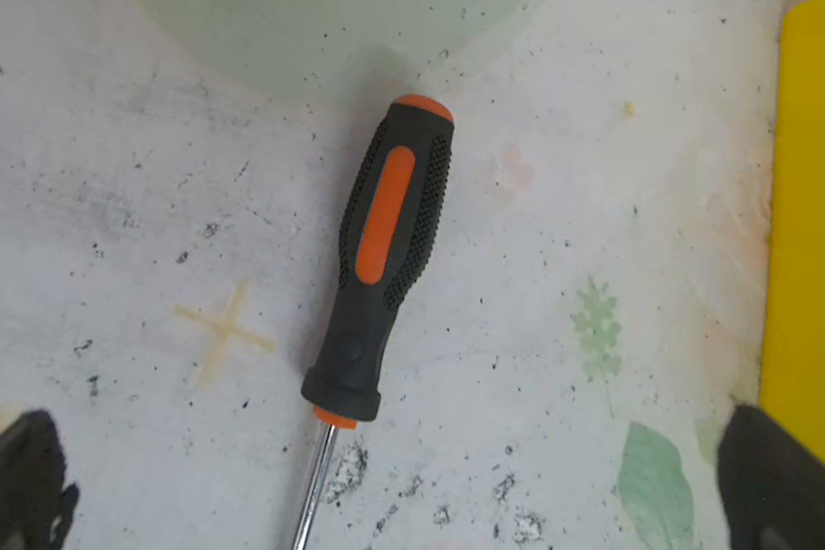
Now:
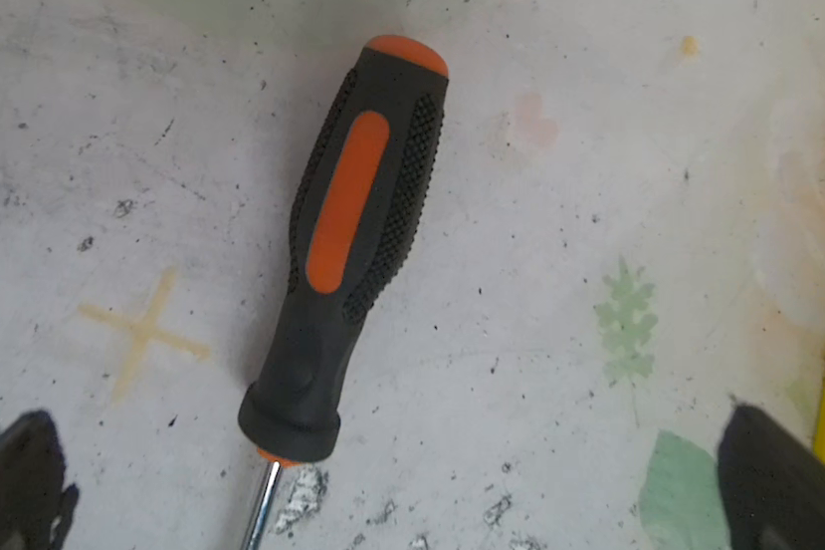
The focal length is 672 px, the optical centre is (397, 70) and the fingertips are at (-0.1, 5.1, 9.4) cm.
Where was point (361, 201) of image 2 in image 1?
[396, 212]
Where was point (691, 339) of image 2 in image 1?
[649, 343]
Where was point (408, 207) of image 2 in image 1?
[429, 217]
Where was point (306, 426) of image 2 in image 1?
[357, 390]
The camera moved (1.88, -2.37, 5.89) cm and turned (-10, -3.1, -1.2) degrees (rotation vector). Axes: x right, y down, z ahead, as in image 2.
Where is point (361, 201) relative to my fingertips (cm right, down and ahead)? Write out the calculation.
Same point in image 1: (396, 212)
Lens distortion: small
With the camera's turn undone = (396, 212) rotated by (10, 3.1, 1.2) degrees = (430, 93)
Parallax in y = 93 - 201 = -108 px
Pixels from centre = 93 - 70 = 23 px
Depth = (focal length × move down - pixels from centre × move ahead) / parallax = (672 × (-2.37) - 23 × 5.89) / (-108) = (-1592.64 - 135.47) / (-108) = -1728.11 / (-108) = 16.0 cm
Right of the camera ≈ -0.8 cm
Down from the camera ≈ 2.9 cm
Offset = (right, down, depth) - fingertips = (-0.8, 2.9, 16.0) - (-0.1, 5.1, 9.4) = (-0.7, -2.2, 6.6) cm
Between the fingers? no
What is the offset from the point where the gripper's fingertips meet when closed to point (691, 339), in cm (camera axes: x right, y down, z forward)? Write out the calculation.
Same point in image 1: (649, 343)
Lens distortion: small
With the camera's turn undone = (649, 343) rotated by (10, 3.1, 1.2) degrees = (672, 224)
Parallax in y = 224 - 339 = -115 px
Pixels from centre = 224 - 70 = 154 px
Depth = (focal length × move down - pixels from centre × move ahead) / parallax = (672 × (-2.37) - 154 × 5.89) / (-115) = (-1592.64 - 907.06) / (-115) = -2499.7 / (-115) = 21.7 cm
Right of the camera ≈ 9.5 cm
Down from the camera ≈ 8.1 cm
Offset = (right, down, depth) - fingertips = (9.5, 8.1, 21.7) - (-0.1, 5.1, 9.4) = (9.6, 3.0, 12.3) cm
Between the fingers? no
